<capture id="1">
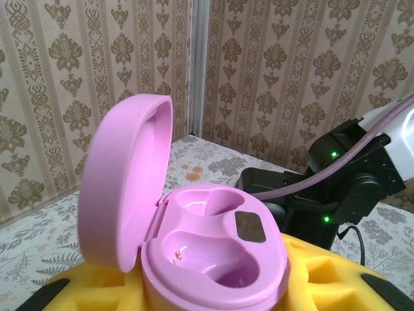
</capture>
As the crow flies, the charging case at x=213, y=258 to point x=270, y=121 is 0.758 m.
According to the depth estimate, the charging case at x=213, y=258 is 0.069 m from the camera.
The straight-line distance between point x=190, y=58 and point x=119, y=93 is 0.298 m.
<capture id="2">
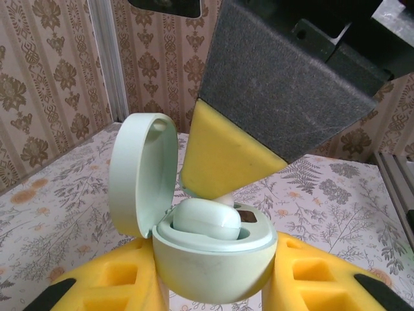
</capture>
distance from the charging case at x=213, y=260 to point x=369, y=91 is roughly 0.072 m
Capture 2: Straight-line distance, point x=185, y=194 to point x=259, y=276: 0.419 m.
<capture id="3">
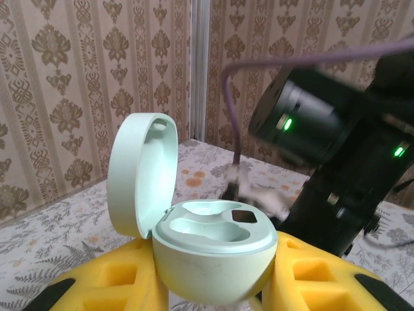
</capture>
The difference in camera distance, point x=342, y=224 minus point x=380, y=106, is 0.028 m.
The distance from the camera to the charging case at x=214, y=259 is 0.061 m.
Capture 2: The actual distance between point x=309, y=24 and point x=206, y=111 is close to 0.043 m.
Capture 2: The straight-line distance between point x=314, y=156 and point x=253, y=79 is 0.576 m.
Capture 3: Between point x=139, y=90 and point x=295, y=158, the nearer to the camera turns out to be point x=295, y=158.
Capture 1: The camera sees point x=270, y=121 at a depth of 0.790 m.
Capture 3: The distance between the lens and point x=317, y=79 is 0.173 m.
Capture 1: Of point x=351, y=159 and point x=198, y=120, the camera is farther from point x=198, y=120.
